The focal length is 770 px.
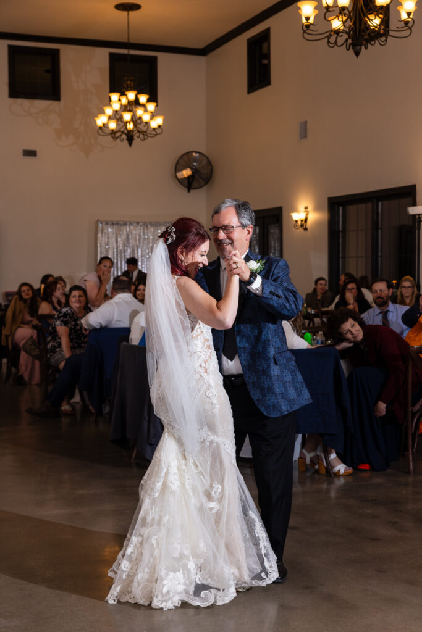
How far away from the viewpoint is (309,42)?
445 inches

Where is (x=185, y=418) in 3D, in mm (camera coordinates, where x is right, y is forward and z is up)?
(-105, 3121, -417)

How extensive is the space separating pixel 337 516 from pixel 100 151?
11.1m

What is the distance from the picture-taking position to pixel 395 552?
3729mm

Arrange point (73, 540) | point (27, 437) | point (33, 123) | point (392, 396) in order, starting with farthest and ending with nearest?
point (33, 123) > point (27, 437) > point (392, 396) > point (73, 540)

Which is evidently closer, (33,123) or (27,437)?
(27,437)

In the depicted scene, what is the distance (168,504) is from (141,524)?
0.50ft

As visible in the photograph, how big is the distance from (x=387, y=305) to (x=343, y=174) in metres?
3.60

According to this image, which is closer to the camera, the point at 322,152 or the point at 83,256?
the point at 322,152

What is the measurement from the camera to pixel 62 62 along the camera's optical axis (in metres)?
13.9

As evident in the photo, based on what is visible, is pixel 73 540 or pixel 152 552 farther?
pixel 73 540

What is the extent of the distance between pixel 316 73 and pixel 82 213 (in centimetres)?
523

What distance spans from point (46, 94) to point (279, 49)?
4453 millimetres

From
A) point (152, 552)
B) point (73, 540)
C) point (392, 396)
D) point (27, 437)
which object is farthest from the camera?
point (27, 437)

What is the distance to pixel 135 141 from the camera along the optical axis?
1452 cm

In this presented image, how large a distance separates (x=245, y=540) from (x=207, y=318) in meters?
0.96

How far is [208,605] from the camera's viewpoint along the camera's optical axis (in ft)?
10.2

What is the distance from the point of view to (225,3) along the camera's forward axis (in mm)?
11977

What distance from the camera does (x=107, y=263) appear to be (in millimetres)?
11430

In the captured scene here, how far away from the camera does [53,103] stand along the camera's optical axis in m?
13.9

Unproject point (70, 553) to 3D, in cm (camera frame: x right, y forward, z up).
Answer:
(-69, 376, -116)

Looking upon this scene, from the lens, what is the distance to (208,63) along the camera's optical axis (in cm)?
1468

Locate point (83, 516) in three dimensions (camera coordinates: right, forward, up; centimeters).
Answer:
(-72, 434, -113)
